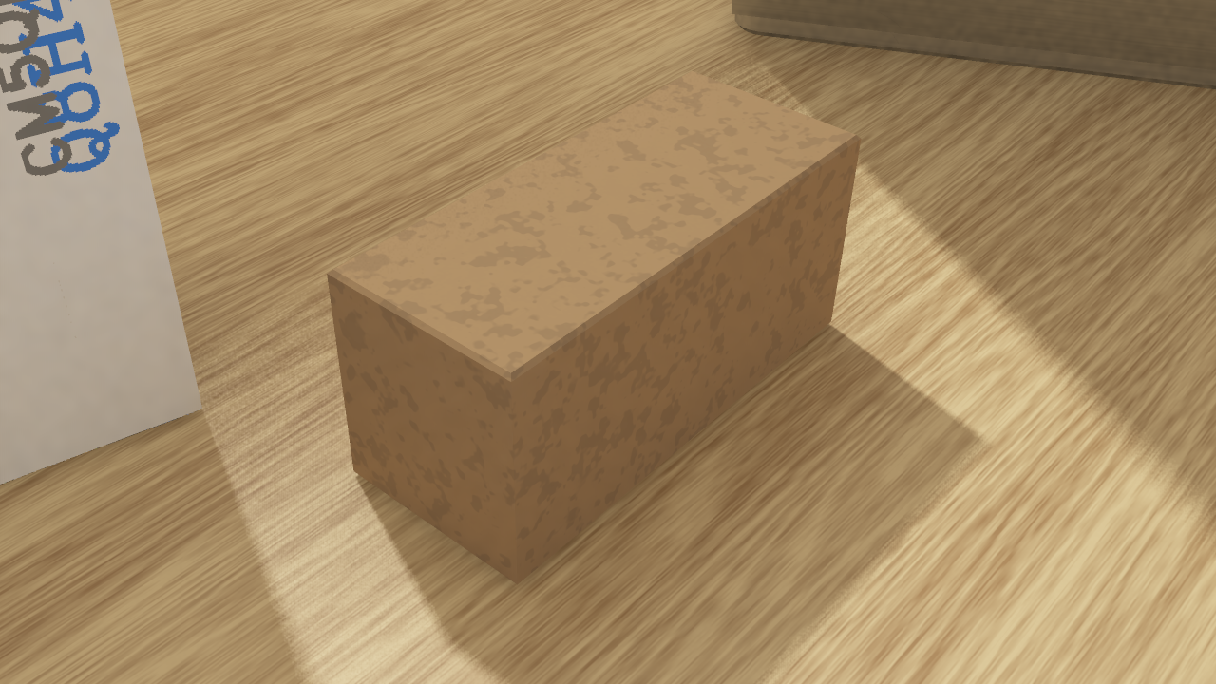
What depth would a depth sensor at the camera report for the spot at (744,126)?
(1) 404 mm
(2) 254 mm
2
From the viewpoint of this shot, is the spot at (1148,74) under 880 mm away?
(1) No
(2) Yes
2
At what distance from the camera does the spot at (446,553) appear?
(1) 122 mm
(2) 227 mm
2
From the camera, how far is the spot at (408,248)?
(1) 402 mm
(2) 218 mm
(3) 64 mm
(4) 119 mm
2
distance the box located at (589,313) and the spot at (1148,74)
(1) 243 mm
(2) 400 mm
1
